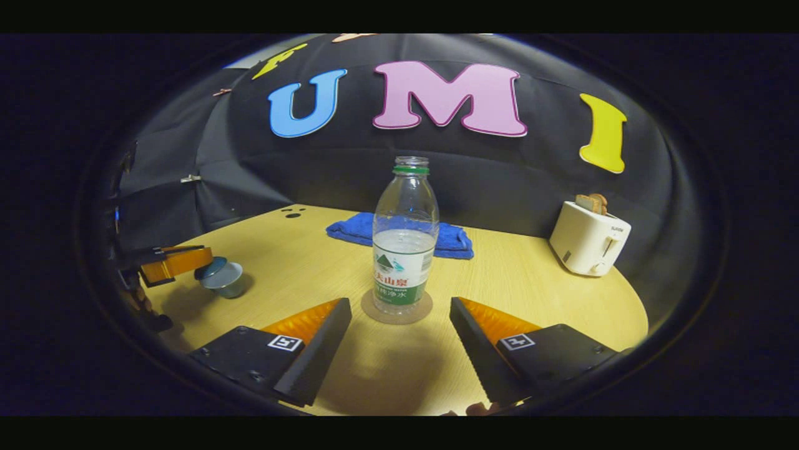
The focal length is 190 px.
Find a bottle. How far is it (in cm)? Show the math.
Location: (406, 214)
Edge pixels: (372, 235), (437, 235)
Size in the image = 437 − 372 = 65 px
Actual size ≈ 6.1 cm
Depth = focal length × actual size ÷ size in the image = 190 × 6.1 ÷ 65 = 17.8 cm
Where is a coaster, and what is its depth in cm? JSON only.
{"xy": [395, 319], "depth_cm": 21.0}
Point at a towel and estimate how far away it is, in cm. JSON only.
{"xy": [351, 230], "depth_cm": 42.9}
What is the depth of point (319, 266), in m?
0.309
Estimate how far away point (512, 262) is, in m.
0.344
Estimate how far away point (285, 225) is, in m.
0.475
